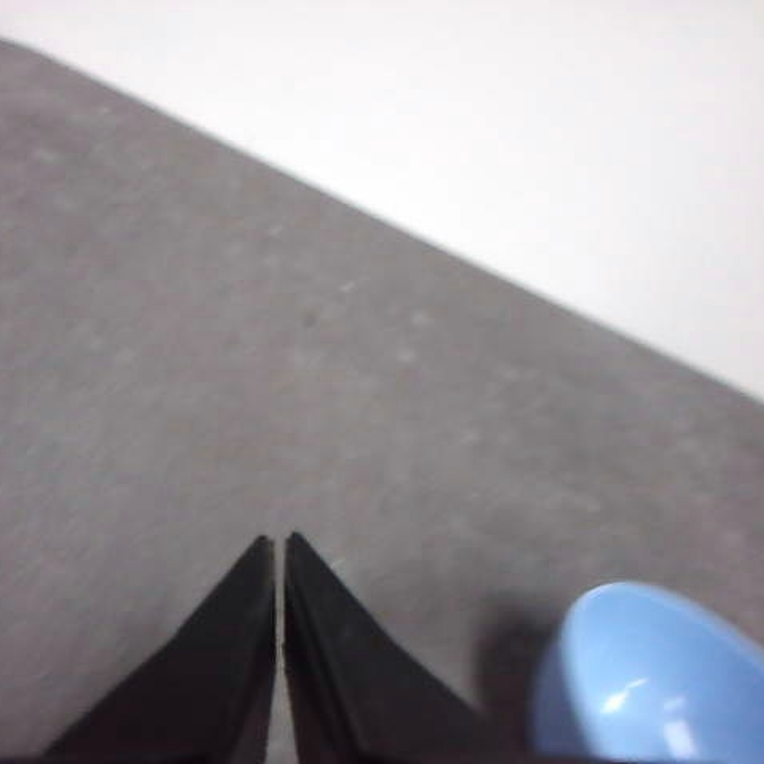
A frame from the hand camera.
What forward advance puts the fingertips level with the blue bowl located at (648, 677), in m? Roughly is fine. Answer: Something like 0.14 metres.
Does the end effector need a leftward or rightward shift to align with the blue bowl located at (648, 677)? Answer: Right for the blue bowl located at (648, 677).
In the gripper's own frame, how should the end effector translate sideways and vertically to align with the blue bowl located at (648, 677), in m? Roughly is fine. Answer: The gripper should go 0.15 metres to the right and 0.15 metres down.
